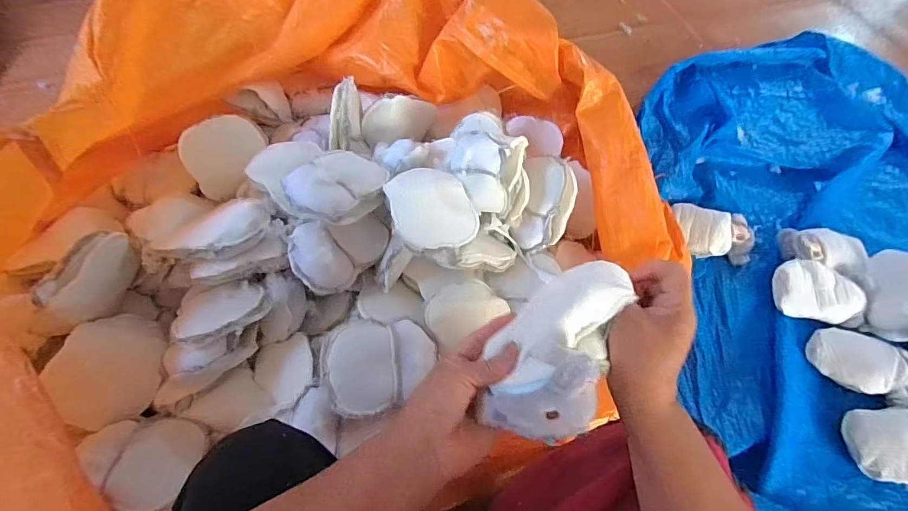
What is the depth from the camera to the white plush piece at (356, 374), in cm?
63.5
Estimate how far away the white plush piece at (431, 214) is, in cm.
69.6
